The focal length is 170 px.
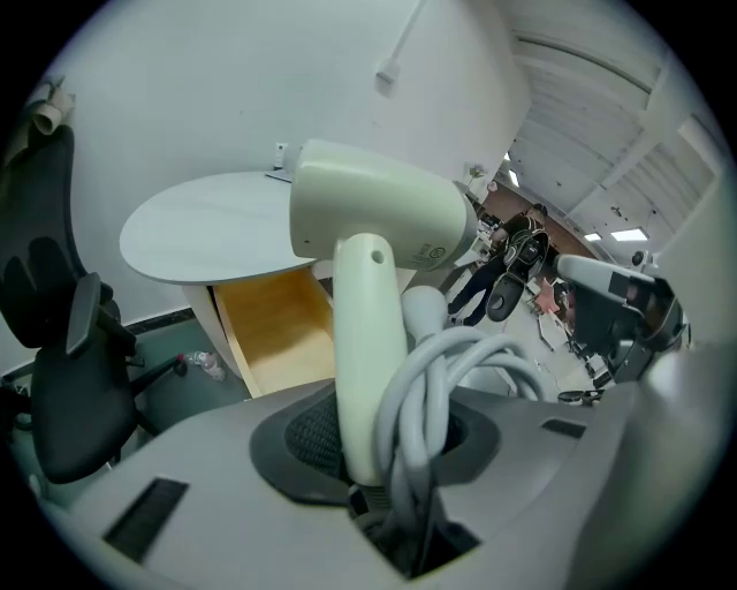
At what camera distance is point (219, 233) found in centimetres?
22.1

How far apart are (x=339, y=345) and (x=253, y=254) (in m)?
0.219

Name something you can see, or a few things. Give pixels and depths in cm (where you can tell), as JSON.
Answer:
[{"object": "coiled grey cord", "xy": [450, 375]}, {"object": "dryer", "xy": [379, 219], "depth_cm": 9.6}]

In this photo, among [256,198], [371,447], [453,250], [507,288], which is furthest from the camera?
[507,288]

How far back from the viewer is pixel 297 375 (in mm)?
336

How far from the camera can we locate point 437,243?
0.363 ft

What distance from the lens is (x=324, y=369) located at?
364 millimetres

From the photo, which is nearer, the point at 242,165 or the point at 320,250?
the point at 320,250

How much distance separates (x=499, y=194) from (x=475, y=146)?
4562mm

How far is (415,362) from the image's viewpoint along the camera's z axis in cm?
6.7

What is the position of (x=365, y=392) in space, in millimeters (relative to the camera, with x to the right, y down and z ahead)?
(-2, 45, 72)

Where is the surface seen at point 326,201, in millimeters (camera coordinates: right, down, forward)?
(-23, -49, 85)

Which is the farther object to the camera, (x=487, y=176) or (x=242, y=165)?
(x=487, y=176)

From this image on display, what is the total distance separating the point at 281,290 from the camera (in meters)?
0.441

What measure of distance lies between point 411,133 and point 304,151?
3.527 ft

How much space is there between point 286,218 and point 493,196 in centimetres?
620.4

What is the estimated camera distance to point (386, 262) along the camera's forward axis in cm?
9.6

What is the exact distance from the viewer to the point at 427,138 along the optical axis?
0.823 meters
